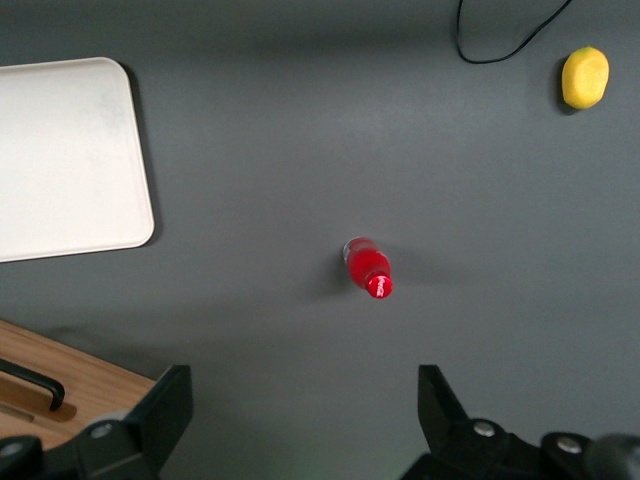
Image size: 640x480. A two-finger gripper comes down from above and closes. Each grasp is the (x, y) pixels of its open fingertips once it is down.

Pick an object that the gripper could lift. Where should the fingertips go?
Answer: [[358, 300], [390, 255]]

